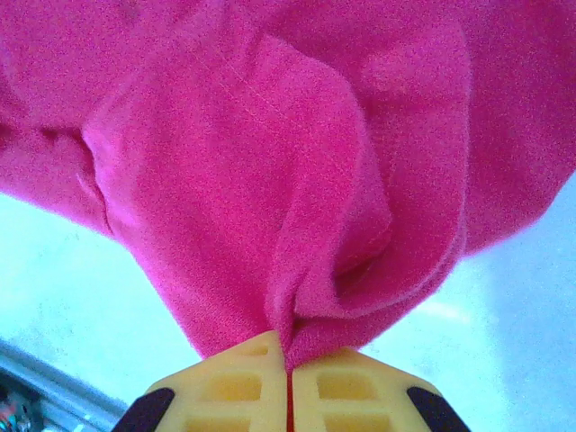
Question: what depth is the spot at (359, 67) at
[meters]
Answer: about 0.156 meters

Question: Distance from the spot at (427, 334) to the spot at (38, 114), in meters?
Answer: about 0.273 meters

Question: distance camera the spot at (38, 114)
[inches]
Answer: about 9.1 inches

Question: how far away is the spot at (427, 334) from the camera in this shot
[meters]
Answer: about 0.183 meters

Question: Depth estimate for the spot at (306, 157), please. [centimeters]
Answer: about 15.8 centimeters

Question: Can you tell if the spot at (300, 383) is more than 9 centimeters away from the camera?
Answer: no

